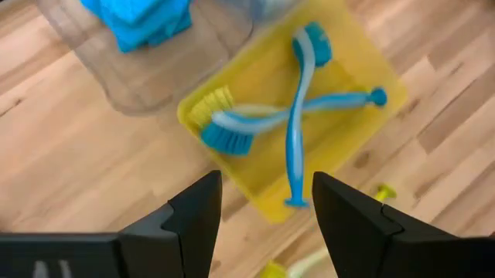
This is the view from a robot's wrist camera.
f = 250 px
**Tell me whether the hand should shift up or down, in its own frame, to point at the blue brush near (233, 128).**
Down

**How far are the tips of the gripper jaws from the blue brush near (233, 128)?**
Roughly 19.9 cm

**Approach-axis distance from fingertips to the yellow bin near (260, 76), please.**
Roughly 28.3 cm

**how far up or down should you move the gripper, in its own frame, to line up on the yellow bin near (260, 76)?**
2.0 cm up

